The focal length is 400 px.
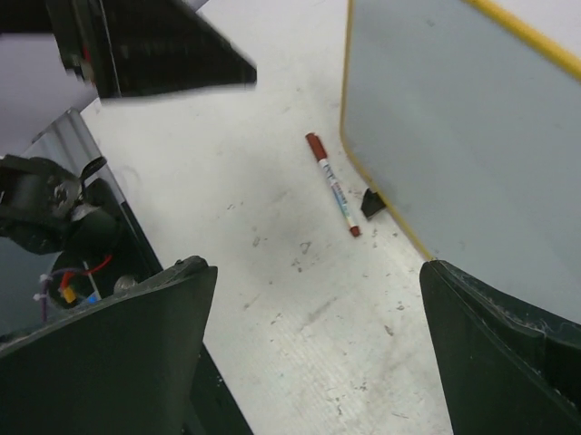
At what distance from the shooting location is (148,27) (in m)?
0.203

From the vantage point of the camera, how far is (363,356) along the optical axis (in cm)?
35.1

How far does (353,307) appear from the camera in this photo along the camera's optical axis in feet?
1.223

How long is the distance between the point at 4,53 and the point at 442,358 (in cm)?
71.5

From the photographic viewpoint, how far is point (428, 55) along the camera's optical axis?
0.245m

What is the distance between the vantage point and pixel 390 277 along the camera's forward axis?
36.9cm

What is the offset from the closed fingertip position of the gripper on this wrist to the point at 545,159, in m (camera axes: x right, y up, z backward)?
(0.122, 0.048, -0.043)

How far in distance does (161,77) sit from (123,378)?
6.85 inches

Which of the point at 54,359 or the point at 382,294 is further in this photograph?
the point at 382,294

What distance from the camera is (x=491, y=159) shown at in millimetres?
227

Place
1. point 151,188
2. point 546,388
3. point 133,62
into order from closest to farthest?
1. point 546,388
2. point 133,62
3. point 151,188

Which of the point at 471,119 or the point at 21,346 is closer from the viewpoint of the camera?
the point at 21,346

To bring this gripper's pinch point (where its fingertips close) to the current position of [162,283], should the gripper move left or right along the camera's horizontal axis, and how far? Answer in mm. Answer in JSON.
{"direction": "left", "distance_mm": 45}

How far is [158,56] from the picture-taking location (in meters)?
0.211

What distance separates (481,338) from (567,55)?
0.481ft

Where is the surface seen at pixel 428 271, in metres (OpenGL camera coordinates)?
(0.049, -0.019, -0.135)

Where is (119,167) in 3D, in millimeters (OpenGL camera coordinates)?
(-244, 72, -587)

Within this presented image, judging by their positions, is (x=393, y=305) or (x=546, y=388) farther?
(x=393, y=305)

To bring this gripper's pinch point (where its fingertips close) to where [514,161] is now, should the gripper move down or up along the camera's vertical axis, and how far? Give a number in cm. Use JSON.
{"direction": "up", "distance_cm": 4.9}

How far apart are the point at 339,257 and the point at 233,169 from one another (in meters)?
0.188

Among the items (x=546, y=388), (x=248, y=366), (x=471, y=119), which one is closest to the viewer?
(x=546, y=388)

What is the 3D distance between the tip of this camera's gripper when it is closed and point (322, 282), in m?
0.252

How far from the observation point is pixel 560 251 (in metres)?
0.204

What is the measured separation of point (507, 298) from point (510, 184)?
0.153 meters

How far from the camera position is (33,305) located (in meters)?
0.542

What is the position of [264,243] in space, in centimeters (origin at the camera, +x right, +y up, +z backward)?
(-2.7, -2.9, -44.1)

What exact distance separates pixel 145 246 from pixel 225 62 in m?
0.338
